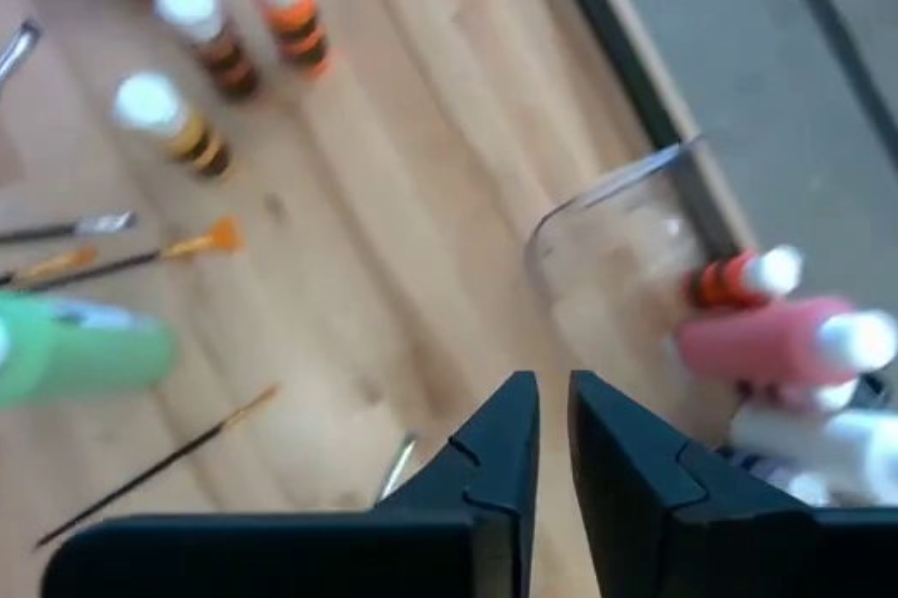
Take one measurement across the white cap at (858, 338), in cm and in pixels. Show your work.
Real span ≈ 2.9 cm
Endpoints: (858, 312), (858, 370)
Span in pixels = 370 - 312 = 58 px
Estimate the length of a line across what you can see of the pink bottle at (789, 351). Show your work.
Real span ≈ 4.6 cm
Endpoints: (784, 301), (793, 383)
Span in pixels = √((793 - 784)² + (383 - 301)²) = 82 px
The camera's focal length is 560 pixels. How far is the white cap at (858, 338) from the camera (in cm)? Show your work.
Depth = focal length · real span / span in pixels = 560 · 2.9 / 58 = 28.0 cm
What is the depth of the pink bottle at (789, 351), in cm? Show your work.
Depth = focal length · real span / span in pixels = 560 · 4.6 / 82 = 31.4 cm
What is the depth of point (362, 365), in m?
0.39
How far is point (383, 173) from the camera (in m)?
0.41
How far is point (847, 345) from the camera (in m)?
0.28
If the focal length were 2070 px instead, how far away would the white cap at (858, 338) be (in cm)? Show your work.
Depth = focal length · real span / span in pixels = 2070 · 2.9 / 58 = 103.5 cm
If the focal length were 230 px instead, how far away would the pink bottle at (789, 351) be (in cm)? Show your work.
Depth = focal length · real span / span in pixels = 230 · 4.6 / 82 = 12.9 cm
